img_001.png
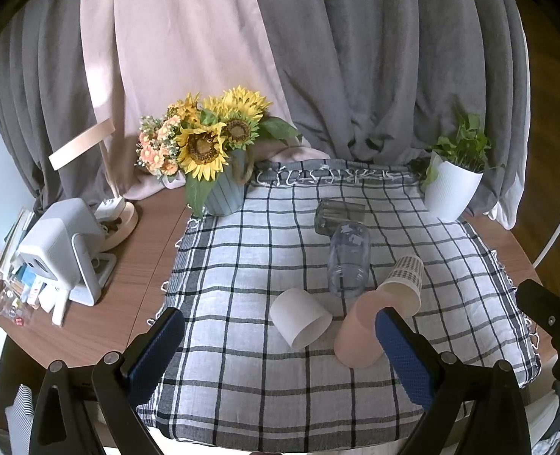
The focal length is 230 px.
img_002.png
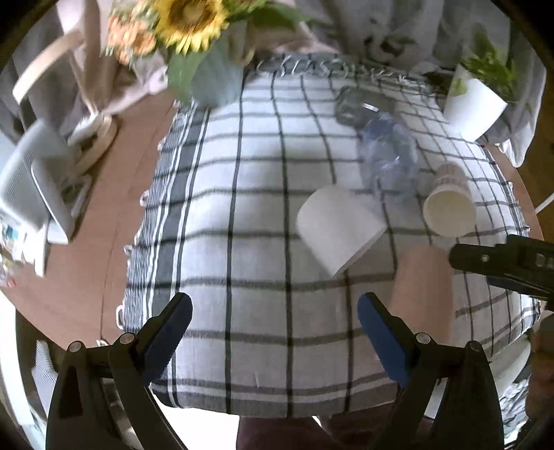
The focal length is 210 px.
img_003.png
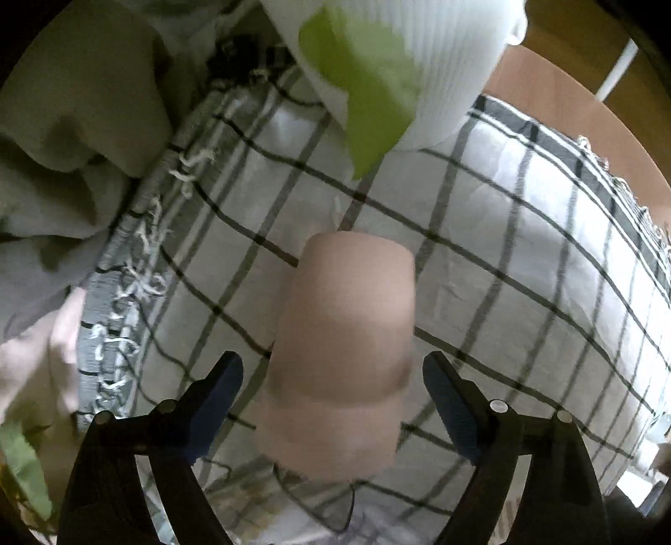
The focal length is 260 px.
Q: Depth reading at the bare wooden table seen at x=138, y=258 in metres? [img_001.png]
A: I'd estimate 0.446 m.
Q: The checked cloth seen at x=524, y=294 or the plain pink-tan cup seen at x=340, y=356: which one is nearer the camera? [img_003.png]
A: The plain pink-tan cup.
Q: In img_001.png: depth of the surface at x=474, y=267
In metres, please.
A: Depth: 0.363 m.
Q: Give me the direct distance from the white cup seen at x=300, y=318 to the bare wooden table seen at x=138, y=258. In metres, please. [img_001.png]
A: It comes to 0.386 m.
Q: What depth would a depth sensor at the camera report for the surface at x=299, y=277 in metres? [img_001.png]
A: Somewhere near 0.387 m.
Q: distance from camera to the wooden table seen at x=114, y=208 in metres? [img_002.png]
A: The wooden table seen at x=114, y=208 sits about 0.258 m away.
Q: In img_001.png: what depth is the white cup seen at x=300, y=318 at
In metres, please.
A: It's roughly 0.266 m from the lens.
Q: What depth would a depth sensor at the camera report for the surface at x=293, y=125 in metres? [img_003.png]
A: About 0.181 m.
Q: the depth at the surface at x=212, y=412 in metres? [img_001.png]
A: It's 0.224 m away.
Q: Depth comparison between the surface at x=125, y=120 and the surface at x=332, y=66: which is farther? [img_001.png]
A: The farther one is the surface at x=125, y=120.
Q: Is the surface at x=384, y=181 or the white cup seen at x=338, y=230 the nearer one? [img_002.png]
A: the white cup seen at x=338, y=230
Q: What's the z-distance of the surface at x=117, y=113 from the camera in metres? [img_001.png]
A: The surface at x=117, y=113 sits about 0.488 m away.
